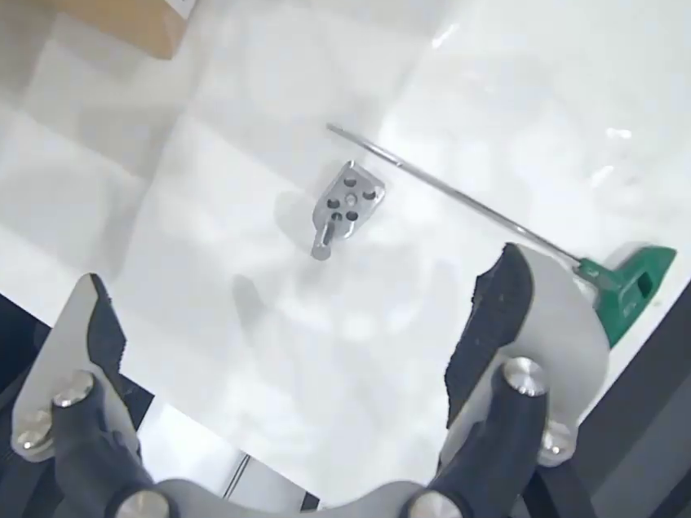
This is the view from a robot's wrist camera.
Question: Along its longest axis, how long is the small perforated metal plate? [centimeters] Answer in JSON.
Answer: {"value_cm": 5.0}

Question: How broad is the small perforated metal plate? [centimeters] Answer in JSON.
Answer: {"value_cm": 2.4}

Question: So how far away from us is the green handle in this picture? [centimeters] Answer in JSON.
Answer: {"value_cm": 18.3}

